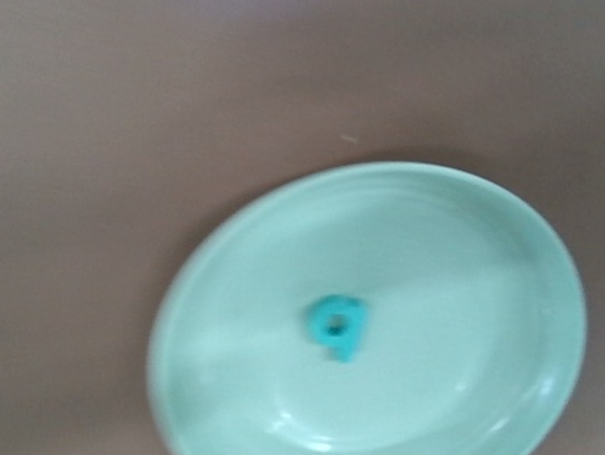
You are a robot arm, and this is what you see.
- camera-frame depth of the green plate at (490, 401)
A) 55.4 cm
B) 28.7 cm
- B) 28.7 cm
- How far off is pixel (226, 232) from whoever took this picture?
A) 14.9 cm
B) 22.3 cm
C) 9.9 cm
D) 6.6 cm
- B) 22.3 cm
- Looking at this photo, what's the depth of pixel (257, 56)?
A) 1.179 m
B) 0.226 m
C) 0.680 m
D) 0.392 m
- B) 0.226 m
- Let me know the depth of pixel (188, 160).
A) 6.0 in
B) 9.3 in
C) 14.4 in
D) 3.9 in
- B) 9.3 in
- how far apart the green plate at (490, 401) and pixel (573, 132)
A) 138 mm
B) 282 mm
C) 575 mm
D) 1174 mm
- A) 138 mm
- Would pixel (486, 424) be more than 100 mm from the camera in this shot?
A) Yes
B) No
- A) Yes
